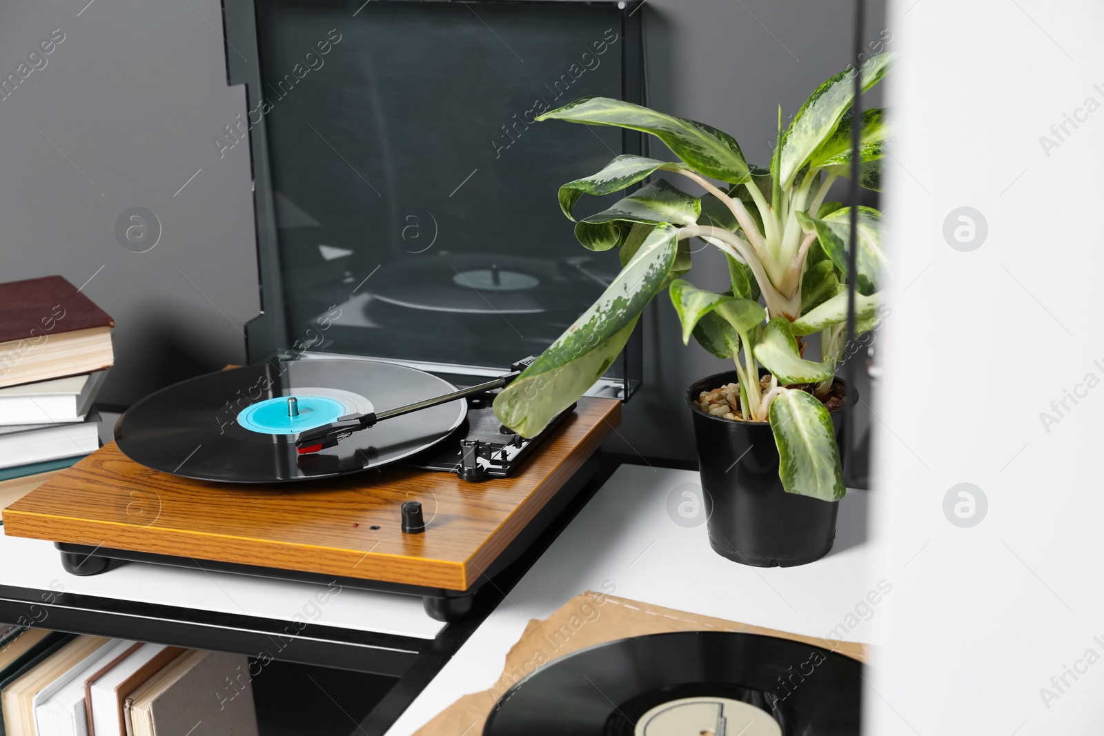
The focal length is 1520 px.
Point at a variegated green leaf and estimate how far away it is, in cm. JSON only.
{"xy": [665, 128], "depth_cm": 119.6}
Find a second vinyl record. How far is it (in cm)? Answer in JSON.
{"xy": [268, 425], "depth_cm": 134.2}
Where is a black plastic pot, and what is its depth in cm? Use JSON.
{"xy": [756, 490], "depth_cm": 124.0}
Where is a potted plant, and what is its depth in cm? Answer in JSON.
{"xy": [746, 319], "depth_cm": 118.8}
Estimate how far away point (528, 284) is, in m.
1.545
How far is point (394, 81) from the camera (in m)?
1.535
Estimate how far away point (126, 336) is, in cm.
179.4
